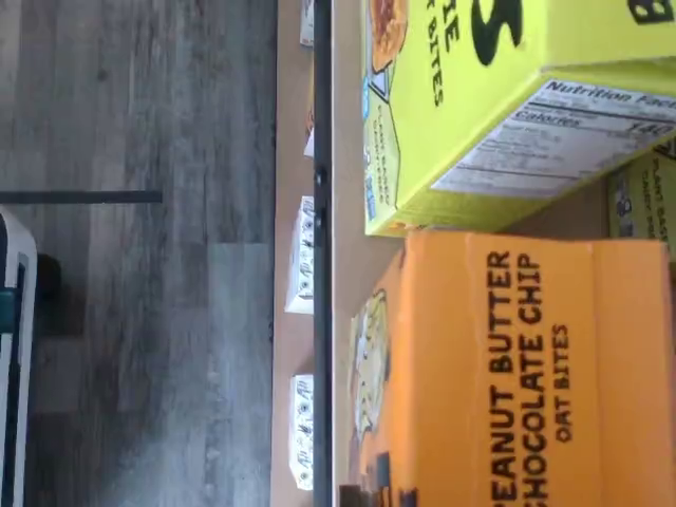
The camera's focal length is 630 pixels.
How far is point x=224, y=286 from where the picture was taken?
About 980 mm
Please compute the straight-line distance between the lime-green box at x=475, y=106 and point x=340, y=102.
About 131 mm
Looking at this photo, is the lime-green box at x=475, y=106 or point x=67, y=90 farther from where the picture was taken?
Point x=67, y=90
